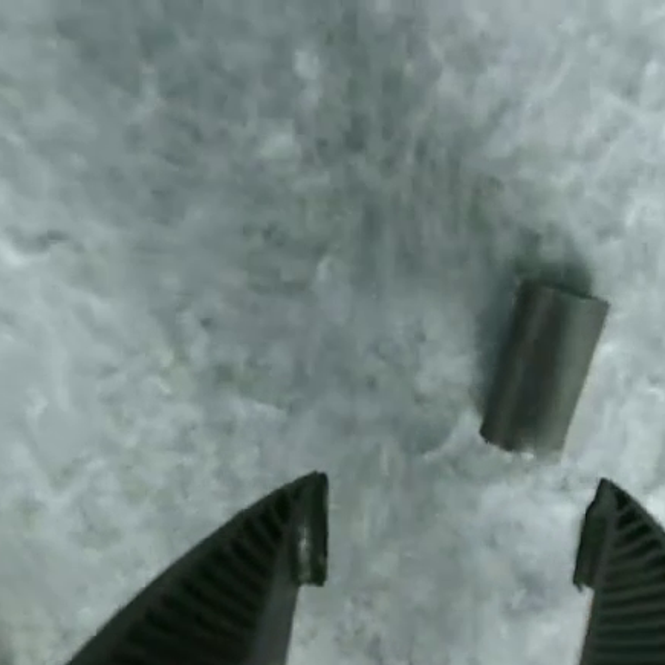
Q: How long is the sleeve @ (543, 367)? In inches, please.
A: about 1.3 inches
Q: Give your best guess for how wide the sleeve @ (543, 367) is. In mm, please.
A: about 18 millimetres
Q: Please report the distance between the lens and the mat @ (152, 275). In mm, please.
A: about 151 millimetres
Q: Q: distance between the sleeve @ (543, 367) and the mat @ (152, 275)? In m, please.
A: about 0.086 metres
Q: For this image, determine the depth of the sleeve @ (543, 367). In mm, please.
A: about 136 millimetres
